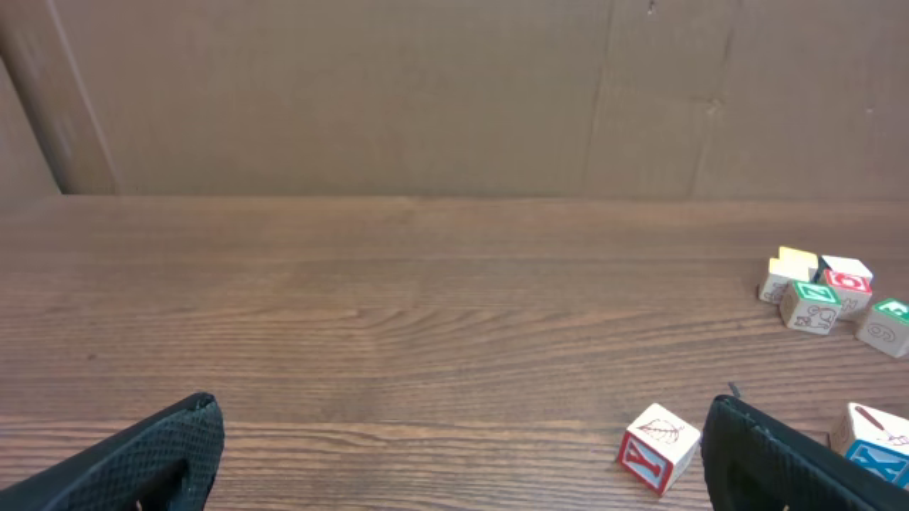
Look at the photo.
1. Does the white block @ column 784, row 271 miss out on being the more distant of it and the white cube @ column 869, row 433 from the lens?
No.
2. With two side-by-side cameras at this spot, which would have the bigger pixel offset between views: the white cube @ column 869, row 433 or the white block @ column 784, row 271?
The white cube.
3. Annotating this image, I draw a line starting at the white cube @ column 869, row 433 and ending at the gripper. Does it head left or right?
Left.
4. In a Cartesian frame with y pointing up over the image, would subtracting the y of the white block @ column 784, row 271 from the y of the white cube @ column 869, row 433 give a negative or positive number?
Negative.
